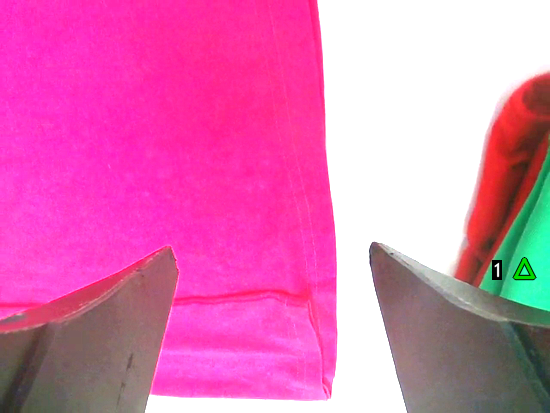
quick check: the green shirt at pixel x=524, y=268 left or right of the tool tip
Hmm, right.
